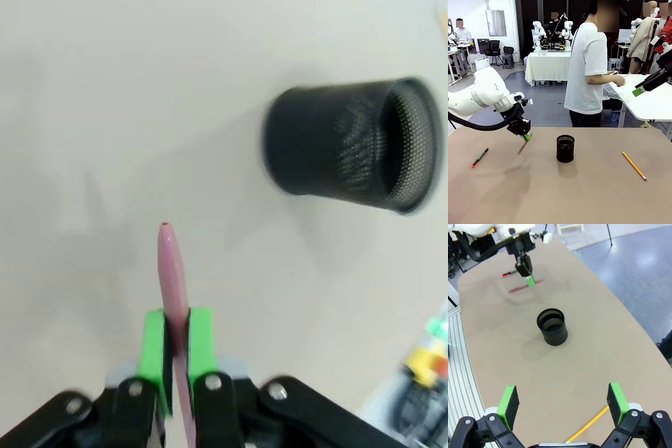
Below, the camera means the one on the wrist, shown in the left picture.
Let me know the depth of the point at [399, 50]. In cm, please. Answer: roughly 35.2 centimeters
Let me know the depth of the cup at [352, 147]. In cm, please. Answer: roughly 21.6 centimeters
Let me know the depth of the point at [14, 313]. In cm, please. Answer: roughly 21.0 centimeters
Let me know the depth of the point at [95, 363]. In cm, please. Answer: roughly 24.3 centimeters
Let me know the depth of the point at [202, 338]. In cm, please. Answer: roughly 13.2 centimeters
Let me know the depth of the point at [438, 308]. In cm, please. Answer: roughly 48.9 centimeters
